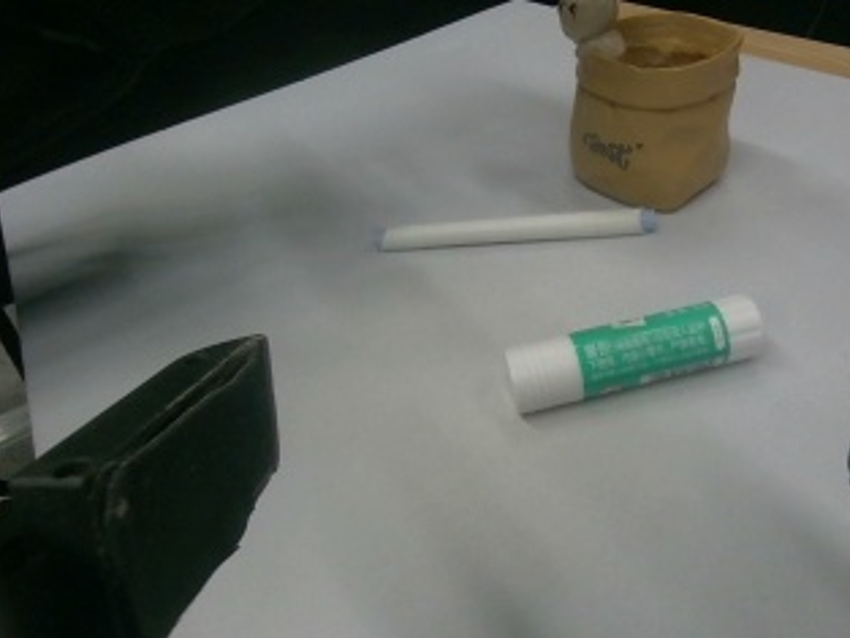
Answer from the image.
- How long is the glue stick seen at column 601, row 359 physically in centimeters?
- close to 9.4 centimetres
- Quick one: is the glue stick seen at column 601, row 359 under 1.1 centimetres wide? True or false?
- false
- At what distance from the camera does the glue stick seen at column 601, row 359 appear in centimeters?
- Looks like 21.3 centimetres.
